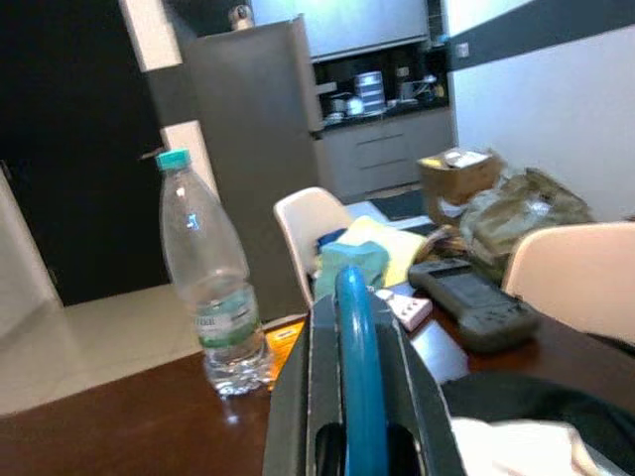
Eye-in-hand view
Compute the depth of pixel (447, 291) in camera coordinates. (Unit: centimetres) about 52.3 centimeters
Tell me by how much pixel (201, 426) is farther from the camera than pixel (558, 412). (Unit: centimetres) about 9.7 centimeters
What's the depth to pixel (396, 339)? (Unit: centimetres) about 8.6 centimeters
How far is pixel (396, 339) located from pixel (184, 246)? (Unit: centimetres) about 34.6 centimeters
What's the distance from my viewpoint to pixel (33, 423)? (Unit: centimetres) about 50.2 centimeters
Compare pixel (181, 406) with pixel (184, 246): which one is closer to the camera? pixel (184, 246)
